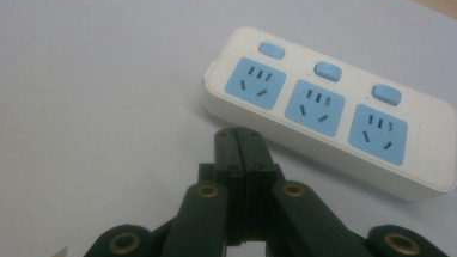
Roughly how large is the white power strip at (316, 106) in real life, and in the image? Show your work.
Physical size ≈ 16.4 cm
Opposite edges: (212, 65), (456, 163)
Size in pixels = sqrt((456 - 212)^2 + (163 - 65)^2) = 263 px
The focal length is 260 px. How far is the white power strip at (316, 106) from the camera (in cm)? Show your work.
Depth = focal length * physical size / size in pixels = 260 * 16.4 / 263 = 16.2 cm
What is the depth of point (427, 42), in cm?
24.7
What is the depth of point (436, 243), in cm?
16.6
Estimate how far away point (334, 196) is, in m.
0.174
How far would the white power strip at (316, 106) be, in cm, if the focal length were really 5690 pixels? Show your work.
Depth = focal length * physical size / size in pixels = 5690 * 16.4 / 263 = 354.8 cm
